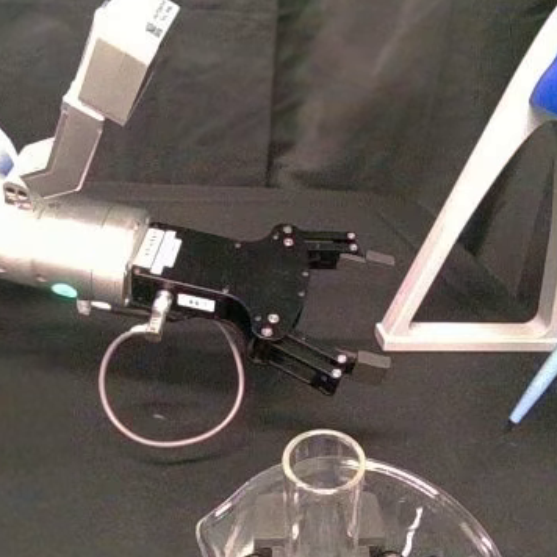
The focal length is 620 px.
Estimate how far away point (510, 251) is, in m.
0.876
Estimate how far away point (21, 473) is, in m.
0.354
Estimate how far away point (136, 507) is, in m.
0.343
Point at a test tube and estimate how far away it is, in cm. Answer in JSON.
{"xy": [321, 460], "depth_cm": 14.2}
